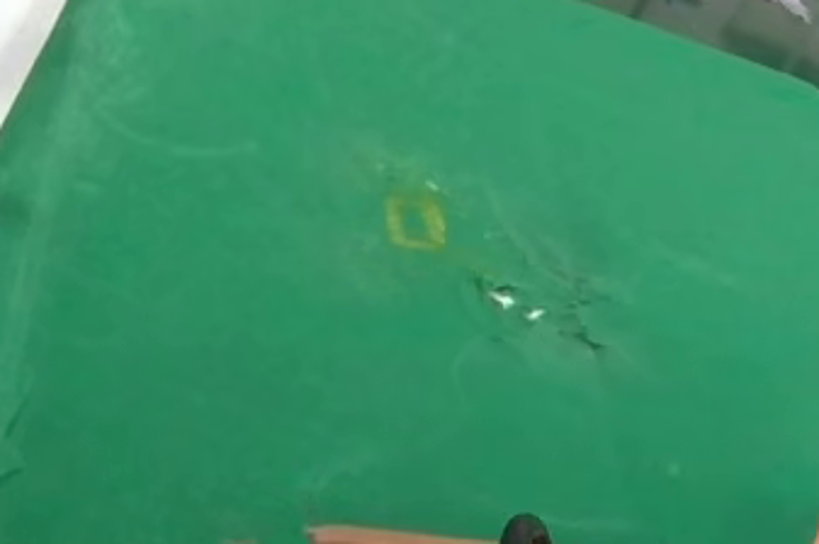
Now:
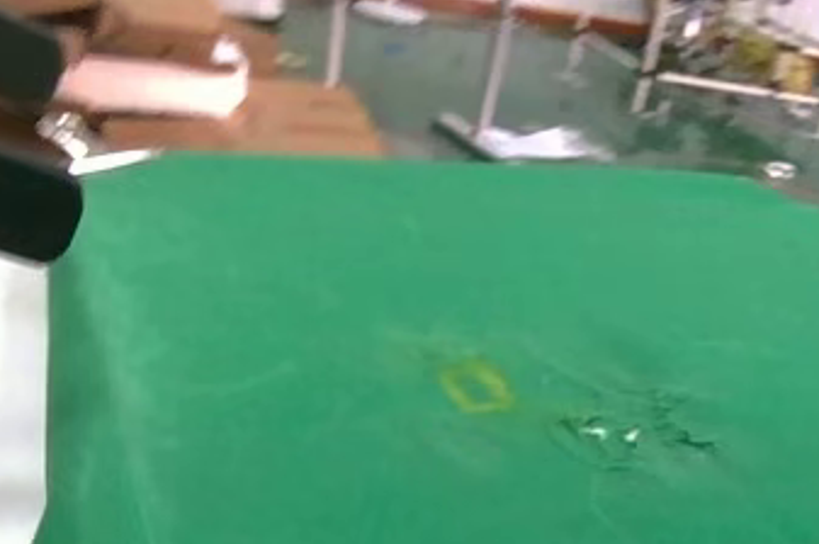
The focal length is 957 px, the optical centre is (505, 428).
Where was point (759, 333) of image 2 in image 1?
[729, 259]
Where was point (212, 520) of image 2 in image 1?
[109, 265]
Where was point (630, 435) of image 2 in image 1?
[533, 314]
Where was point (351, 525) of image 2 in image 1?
[227, 309]
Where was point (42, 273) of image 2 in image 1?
out of view
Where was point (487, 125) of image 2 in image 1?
out of view
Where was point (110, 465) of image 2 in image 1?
[16, 193]
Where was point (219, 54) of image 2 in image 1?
out of view
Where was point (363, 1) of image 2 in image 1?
out of view
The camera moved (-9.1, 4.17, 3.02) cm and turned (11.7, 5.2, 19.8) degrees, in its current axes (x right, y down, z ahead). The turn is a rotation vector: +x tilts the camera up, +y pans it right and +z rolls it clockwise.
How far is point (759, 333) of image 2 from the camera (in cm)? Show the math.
In image 1: (729, 259)
Lens distortion: small
Without the rotation = (729, 259) rotated by (-11.7, -5.2, -19.8) degrees = (602, 405)
Parallax in x = 602 - 759 = -157 px
Pixels from centre = 602 - 505 = 97 px
Depth = (focal length * move right - pixels from centre * move ahead) / parallax = (957 * (-9.1) - 97 * 3.02) / (-157) = (-8708.7 - 292.94) / (-157) = -9001.64 / (-157) = 57.3 cm
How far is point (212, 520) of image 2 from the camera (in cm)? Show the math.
In image 1: (109, 265)
Lens distortion: small
Without the rotation = (109, 265) rotated by (-11.7, -5.2, -19.8) degrees = (4, 621)
Parallax in x = 4 - 212 = -208 px
Pixels from centre = 4 - 505 = -501 px
Depth = (focal length * move right - pixels from centre * move ahead) / parallax = (957 * (-9.1) - (-501) * 3.02) / (-208) = (-8708.7 - (-1513.02)) / (-208) = -7195.68 / (-208) = 34.6 cm
